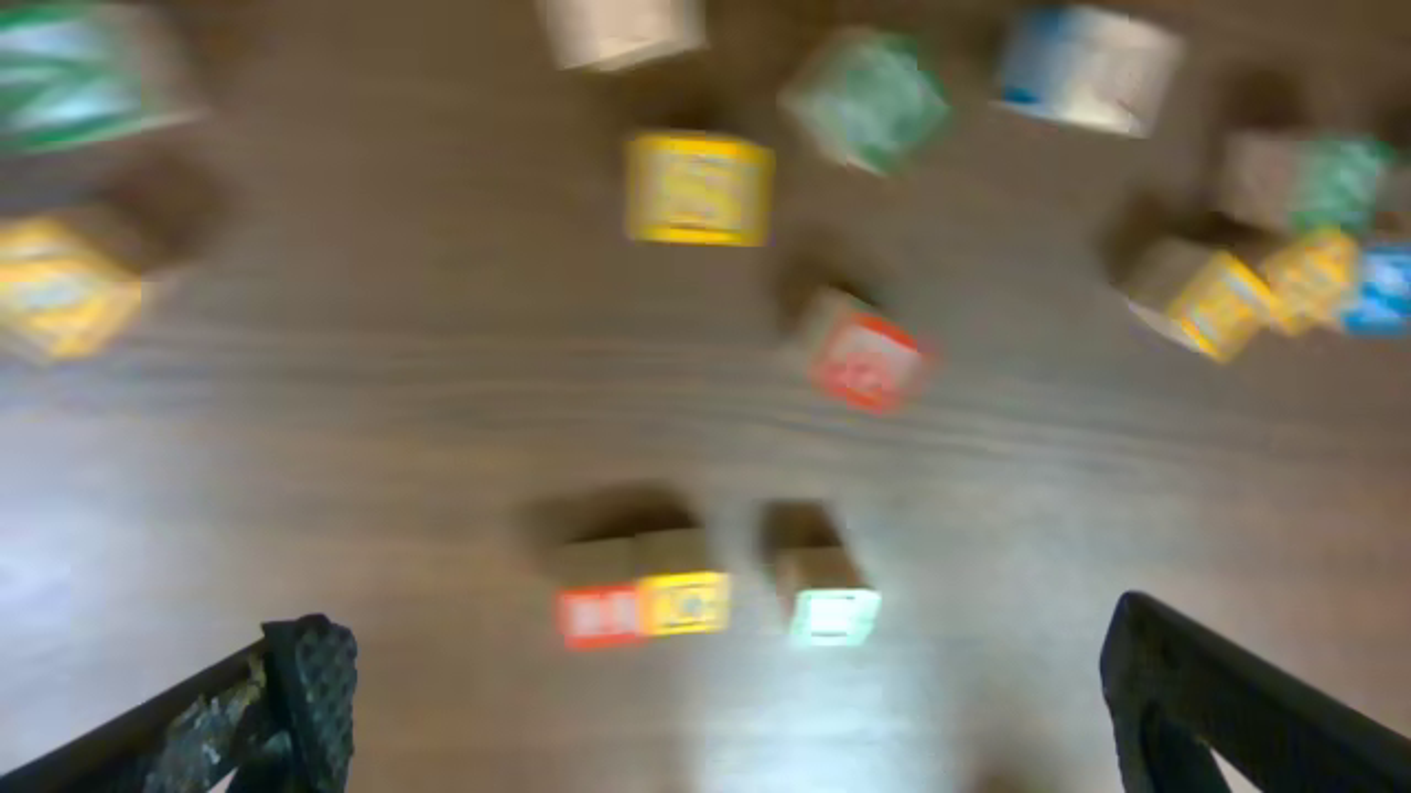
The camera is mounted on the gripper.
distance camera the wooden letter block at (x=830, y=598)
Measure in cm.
29.6

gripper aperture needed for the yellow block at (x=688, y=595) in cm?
3.5

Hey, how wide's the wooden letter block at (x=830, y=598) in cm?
4.0

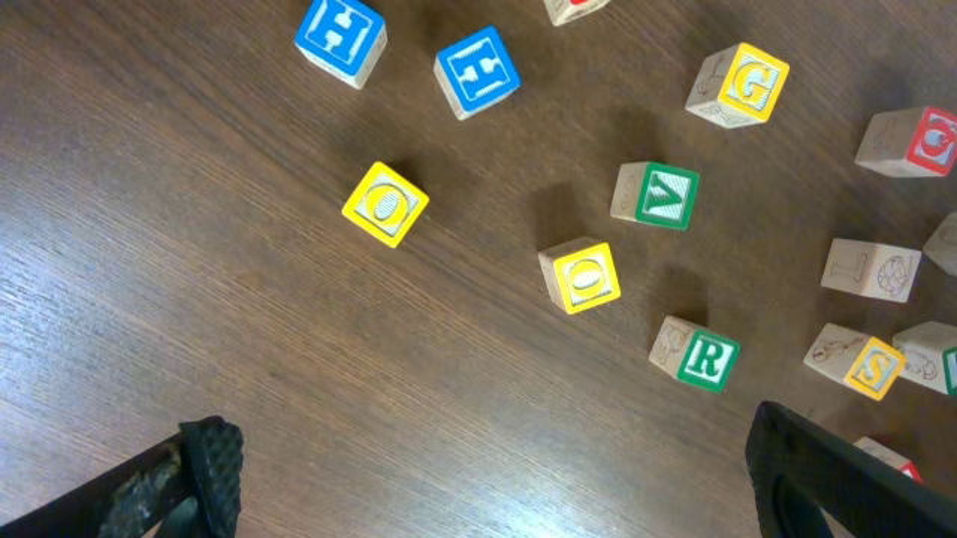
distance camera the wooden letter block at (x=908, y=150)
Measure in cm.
26.0

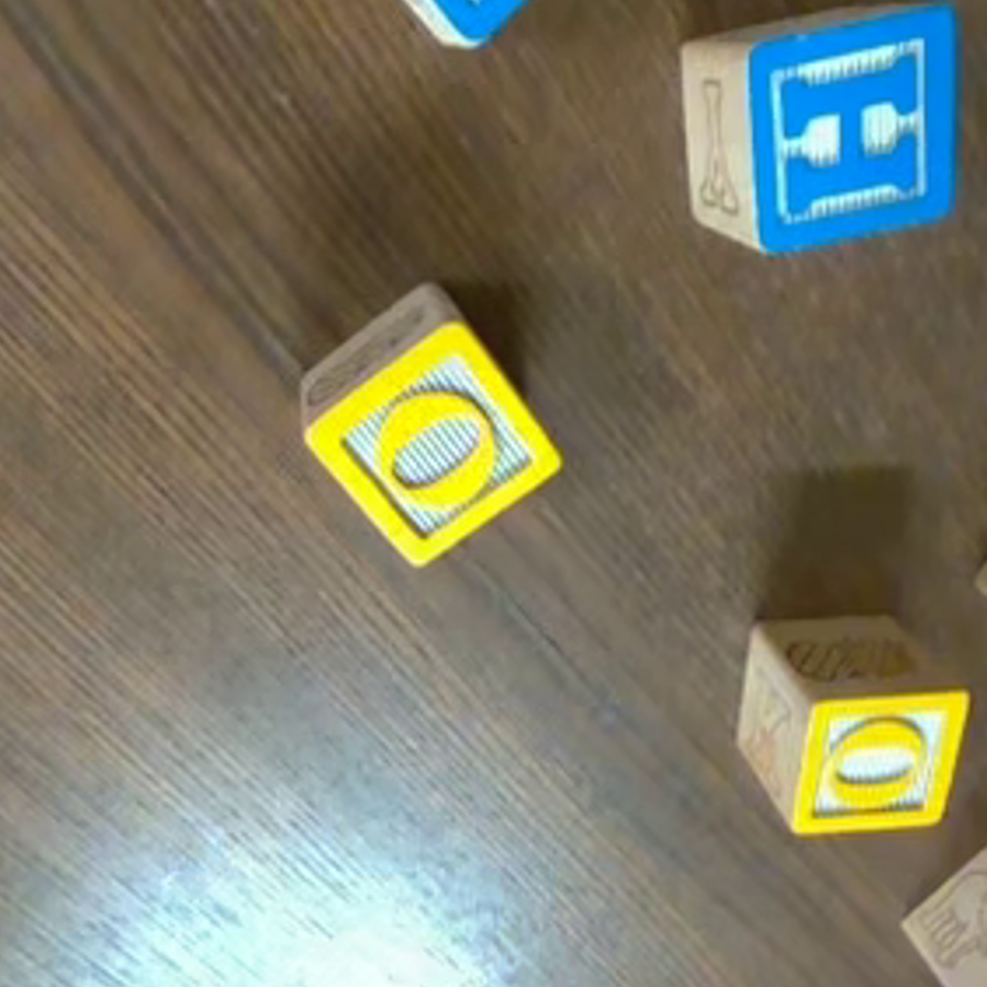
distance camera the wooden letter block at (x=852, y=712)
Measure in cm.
20.5

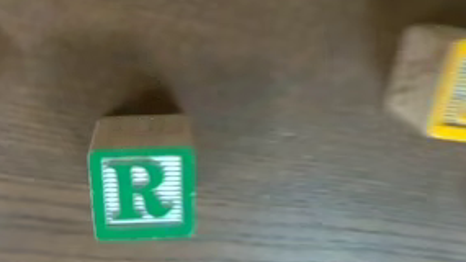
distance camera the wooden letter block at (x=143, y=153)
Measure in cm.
15.3

